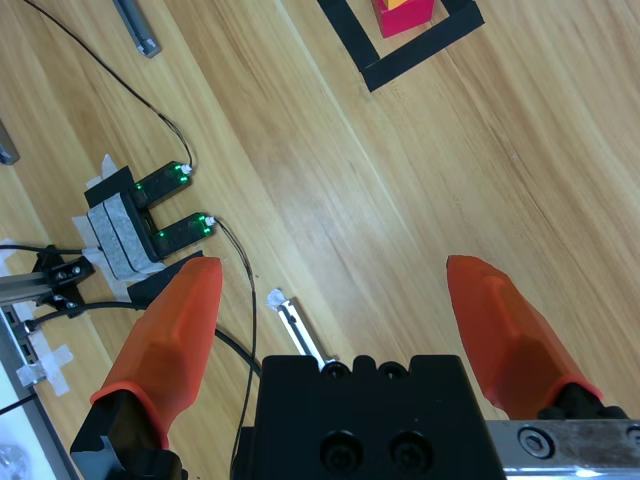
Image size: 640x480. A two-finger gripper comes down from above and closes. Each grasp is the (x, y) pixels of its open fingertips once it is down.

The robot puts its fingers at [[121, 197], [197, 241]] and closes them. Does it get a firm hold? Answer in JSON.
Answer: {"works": false, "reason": "too_narrow"}

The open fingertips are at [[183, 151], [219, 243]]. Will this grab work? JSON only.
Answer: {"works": false, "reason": "off_balance"}

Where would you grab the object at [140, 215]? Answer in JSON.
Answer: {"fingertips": [[137, 179], [177, 265]]}

